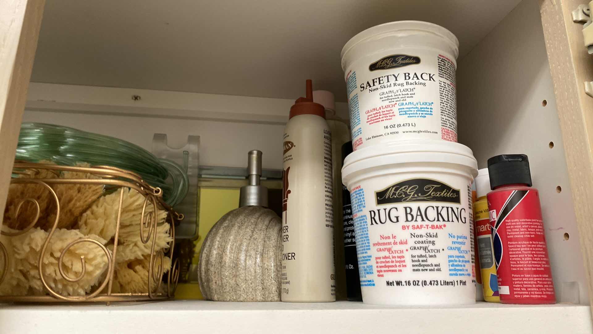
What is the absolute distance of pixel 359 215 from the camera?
41 centimetres

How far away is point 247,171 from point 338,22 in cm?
25

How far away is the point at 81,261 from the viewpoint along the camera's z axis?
1.16 ft

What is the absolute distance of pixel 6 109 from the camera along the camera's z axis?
0.28 m

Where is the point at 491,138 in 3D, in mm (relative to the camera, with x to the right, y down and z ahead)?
(236, -35, 506)

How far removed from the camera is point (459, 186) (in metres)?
0.39

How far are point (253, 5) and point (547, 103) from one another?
320 mm

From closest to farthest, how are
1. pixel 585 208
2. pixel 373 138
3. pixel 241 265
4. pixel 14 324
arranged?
1. pixel 14 324
2. pixel 585 208
3. pixel 373 138
4. pixel 241 265

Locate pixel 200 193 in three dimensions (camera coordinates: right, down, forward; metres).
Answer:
(-0.15, 0.04, 0.65)

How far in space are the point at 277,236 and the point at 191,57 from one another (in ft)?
0.87

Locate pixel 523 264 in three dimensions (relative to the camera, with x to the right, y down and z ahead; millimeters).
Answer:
(202, 87, 373)

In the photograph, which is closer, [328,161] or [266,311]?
[266,311]

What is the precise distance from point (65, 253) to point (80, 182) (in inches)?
2.4

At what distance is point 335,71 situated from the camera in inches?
23.5

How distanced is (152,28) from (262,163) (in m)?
0.26

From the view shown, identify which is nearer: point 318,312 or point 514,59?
point 318,312

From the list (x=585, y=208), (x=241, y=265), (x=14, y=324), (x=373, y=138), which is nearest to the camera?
(x=14, y=324)

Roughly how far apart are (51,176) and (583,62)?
0.48 m

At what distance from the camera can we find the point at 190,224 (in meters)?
0.62

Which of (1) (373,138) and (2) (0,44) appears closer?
(2) (0,44)

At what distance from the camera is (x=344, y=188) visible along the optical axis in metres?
0.49

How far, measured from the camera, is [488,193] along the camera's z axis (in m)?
0.41

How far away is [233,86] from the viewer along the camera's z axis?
0.64m
